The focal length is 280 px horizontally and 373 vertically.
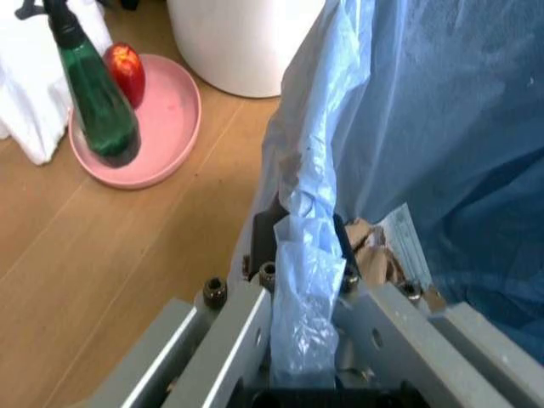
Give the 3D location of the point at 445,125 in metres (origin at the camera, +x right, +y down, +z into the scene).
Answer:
(0.130, -0.045, 0.201)

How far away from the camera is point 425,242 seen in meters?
0.253

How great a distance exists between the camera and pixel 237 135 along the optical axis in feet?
1.625

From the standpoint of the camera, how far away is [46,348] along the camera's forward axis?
1.141 feet

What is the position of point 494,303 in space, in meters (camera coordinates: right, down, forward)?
(0.188, 0.061, 0.227)

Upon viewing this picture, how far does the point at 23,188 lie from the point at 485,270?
1.959 ft

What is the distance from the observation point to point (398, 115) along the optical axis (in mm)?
200

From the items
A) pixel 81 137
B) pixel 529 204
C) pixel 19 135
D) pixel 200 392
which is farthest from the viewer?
pixel 81 137

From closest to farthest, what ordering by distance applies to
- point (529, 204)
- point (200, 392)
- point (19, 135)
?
point (200, 392) < point (529, 204) < point (19, 135)

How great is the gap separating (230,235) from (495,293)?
1.058 ft

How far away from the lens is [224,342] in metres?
0.072

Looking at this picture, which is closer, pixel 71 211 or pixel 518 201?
pixel 518 201

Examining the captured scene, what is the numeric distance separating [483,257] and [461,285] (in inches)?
1.00

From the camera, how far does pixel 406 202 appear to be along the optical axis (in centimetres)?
24.2

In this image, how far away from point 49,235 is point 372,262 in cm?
44.2

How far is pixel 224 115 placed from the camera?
1.666 ft

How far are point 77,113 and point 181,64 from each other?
21.7 cm

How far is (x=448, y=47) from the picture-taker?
17.1cm

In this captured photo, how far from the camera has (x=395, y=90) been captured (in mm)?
190

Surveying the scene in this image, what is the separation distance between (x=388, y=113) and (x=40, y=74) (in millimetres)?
458

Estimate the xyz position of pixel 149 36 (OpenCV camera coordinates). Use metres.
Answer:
(-0.247, -0.259, 0.553)

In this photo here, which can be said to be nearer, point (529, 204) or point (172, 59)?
point (529, 204)

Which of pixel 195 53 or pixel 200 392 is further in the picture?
pixel 195 53
